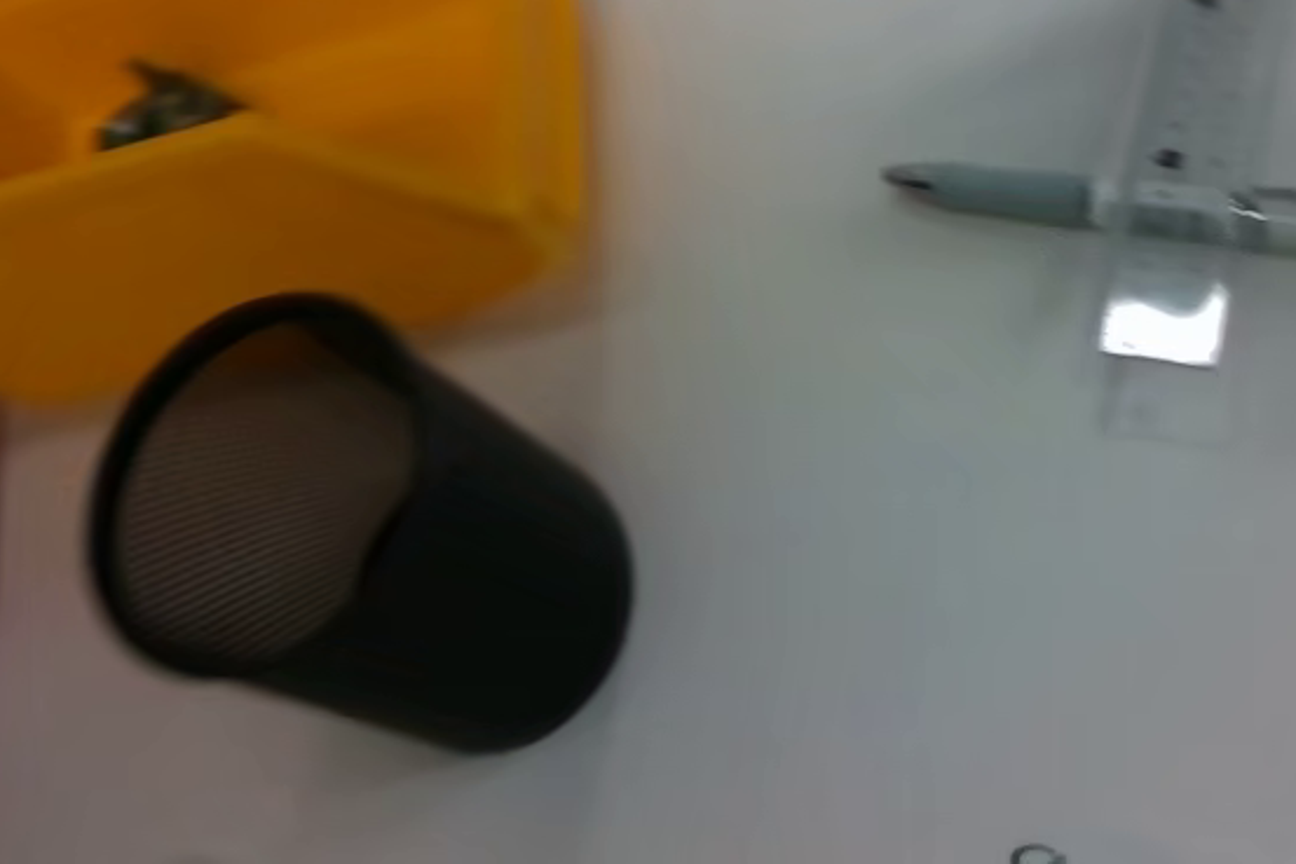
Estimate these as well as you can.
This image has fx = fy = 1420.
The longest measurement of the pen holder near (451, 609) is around 12.7 cm.
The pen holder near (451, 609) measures 7.4 cm across.
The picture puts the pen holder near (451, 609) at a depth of 29.7 cm.
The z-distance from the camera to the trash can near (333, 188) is 33.5 cm.
